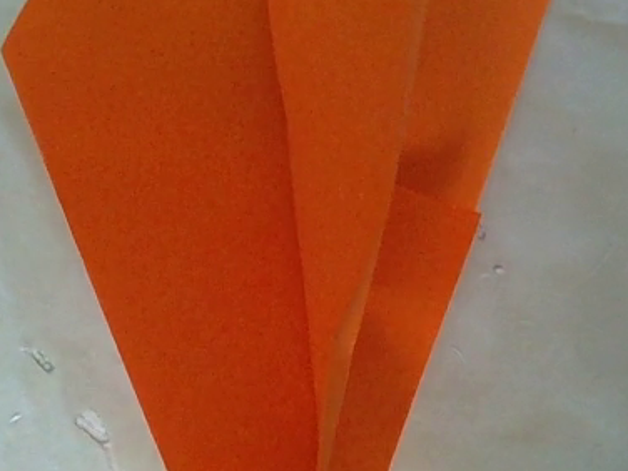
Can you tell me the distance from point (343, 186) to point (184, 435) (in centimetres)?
5.3

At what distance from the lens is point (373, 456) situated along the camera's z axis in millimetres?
112

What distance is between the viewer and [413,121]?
12.1cm

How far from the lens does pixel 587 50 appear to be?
0.436 ft

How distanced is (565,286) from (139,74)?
9.1 cm

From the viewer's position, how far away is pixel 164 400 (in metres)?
0.12

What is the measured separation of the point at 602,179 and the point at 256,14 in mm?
74

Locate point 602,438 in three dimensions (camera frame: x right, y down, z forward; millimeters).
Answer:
(53, 37, 117)

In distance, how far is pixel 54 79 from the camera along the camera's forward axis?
0.13 metres

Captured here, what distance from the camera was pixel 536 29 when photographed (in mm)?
134

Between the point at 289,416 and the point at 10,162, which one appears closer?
the point at 289,416

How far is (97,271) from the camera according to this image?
0.13 m

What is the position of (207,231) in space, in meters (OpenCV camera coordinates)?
(-0.020, -0.001, 0.123)

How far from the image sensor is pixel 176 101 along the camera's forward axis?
129 millimetres

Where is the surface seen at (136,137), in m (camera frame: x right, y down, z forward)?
(-0.034, -0.019, 0.129)

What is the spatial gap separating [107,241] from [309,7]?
0.06 m

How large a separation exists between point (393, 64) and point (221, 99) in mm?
33

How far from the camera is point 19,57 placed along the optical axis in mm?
137
